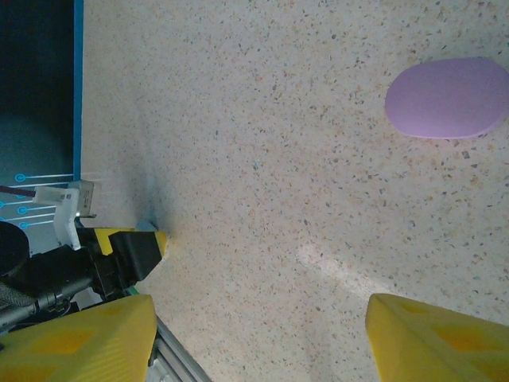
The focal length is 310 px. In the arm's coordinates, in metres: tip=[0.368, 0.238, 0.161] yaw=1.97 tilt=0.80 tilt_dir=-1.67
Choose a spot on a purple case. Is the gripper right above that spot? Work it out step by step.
Purple case: pixel (448, 98)
Going straight down, the gripper lands at: (413, 228)
Offset right in the image ≈ 0.022 m
Offset up in the image ≈ 0.075 m
Image right, in the arm's axes = (cos(yaw), sin(yaw)) = (cos(1.97), sin(1.97)) = (-0.389, 0.921)
Image up, in the arm's axes = (-sin(yaw), cos(yaw)) = (-0.921, -0.389)
Move = offset right * image right + offset up * image up = 0.022 * (-0.389, 0.921) + 0.075 * (-0.921, -0.389) = (-0.078, -0.009) m
Target = tip + move = (0.368, 0.238) + (-0.078, -0.009) = (0.290, 0.229) m
Length of the move = sqrt((-0.078)^2 + (-0.009)^2) = 0.079 m
Lined up (within 0.02 m)? 0.079 >= 0.02, so no
